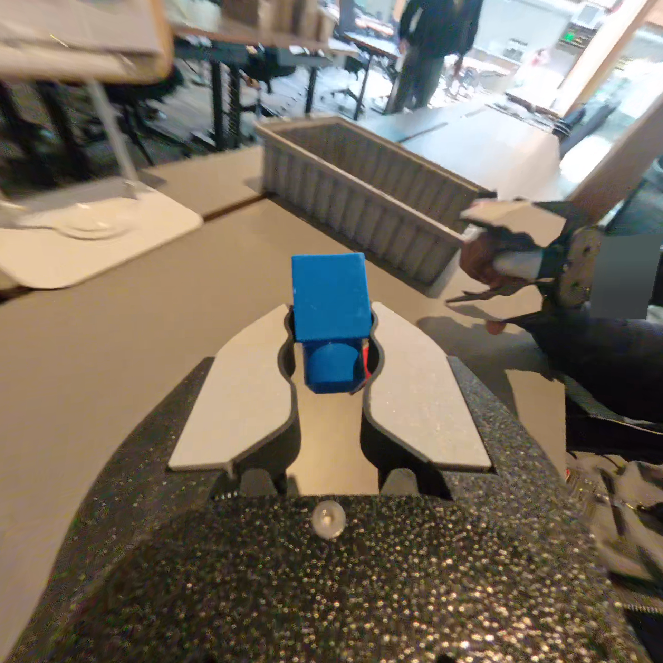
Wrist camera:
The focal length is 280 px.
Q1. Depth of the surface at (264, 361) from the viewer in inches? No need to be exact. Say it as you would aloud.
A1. Four inches

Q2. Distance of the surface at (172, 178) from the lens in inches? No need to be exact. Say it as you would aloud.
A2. Nineteen inches

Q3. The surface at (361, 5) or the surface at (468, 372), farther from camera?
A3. The surface at (361, 5)

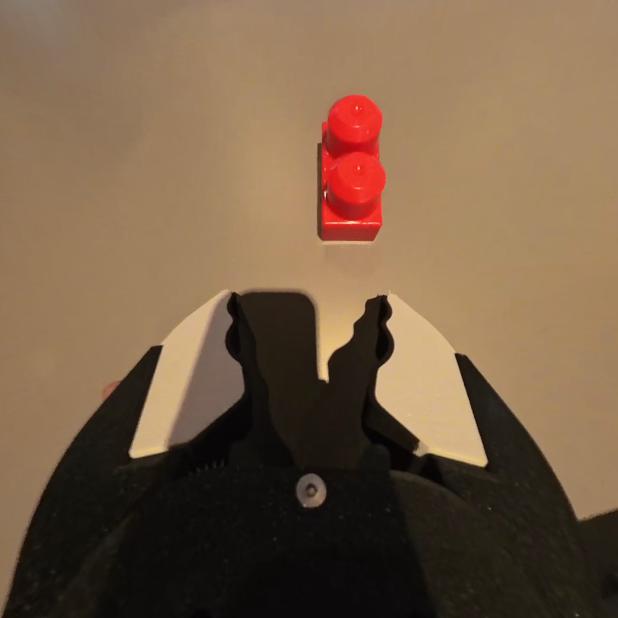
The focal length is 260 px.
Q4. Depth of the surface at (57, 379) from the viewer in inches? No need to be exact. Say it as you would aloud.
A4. Six inches

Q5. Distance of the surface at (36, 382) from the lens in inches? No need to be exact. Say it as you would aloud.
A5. Six inches

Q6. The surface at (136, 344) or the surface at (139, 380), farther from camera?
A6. The surface at (136, 344)

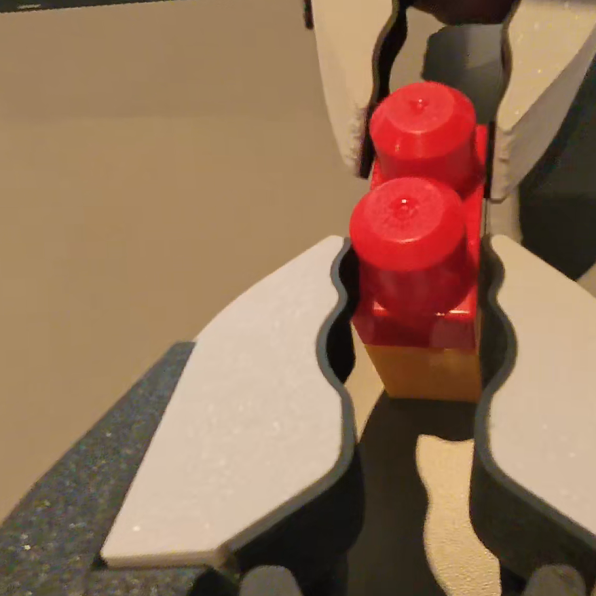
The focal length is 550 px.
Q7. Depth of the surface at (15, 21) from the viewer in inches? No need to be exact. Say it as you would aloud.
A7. Fifteen inches

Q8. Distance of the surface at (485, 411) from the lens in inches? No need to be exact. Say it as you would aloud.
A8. Three inches

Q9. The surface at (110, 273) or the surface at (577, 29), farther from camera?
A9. The surface at (110, 273)

